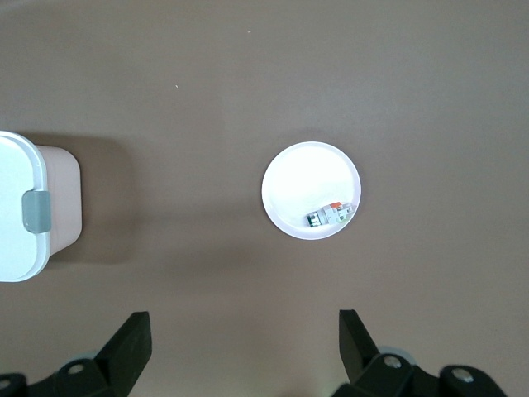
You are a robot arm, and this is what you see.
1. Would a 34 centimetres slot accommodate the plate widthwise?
yes
